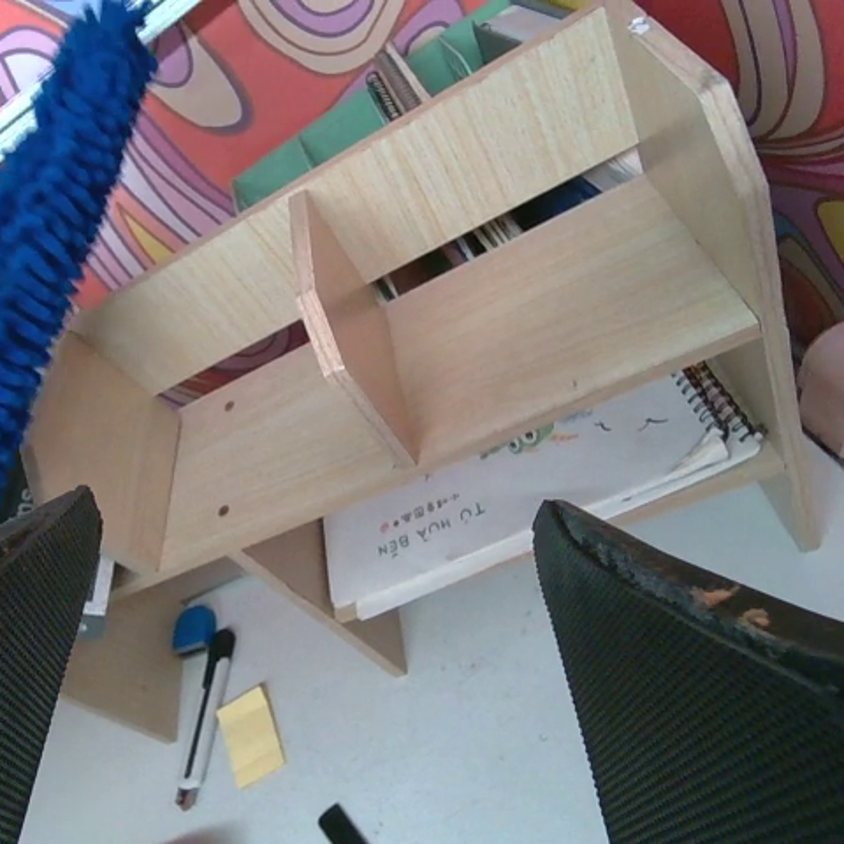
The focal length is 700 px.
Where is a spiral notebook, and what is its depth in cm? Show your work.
Pixel: (612, 458)
Edges: (329, 575), (737, 406)
Apparent span = sqrt((737 - 329)**2 + (575 - 406)**2) = 442 px
True span ~ 29.6 cm
Distance = focal length * true span / apparent span = 700 * 29.6 / 442 = 46.9 cm
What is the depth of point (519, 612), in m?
0.572
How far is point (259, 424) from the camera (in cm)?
48.5
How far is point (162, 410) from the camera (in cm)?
52.6
